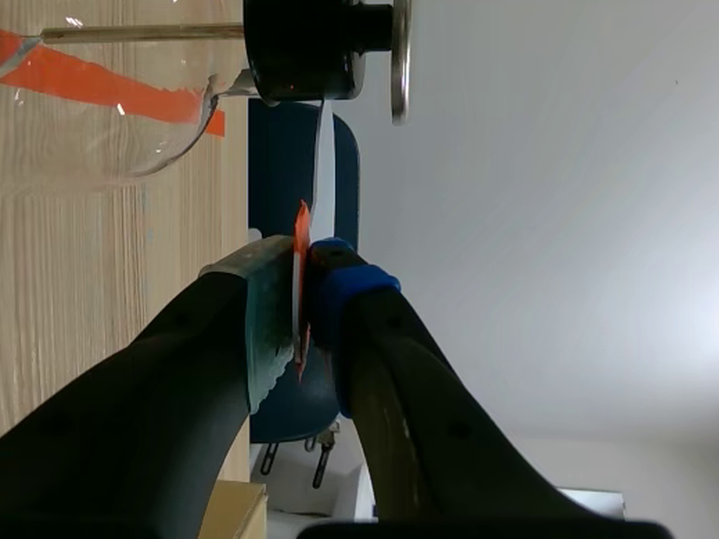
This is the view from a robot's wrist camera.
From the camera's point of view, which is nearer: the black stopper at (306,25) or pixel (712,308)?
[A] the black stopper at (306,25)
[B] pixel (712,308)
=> [A]
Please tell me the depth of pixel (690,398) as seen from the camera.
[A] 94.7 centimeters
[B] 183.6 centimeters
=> [B]
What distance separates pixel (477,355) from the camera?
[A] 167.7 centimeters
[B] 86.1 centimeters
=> [A]
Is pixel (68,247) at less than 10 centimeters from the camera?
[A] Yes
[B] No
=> [B]
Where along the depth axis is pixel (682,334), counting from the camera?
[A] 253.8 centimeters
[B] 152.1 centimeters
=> [B]
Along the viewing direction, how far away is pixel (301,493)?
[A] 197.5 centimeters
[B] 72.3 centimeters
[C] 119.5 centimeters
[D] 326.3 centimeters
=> [A]
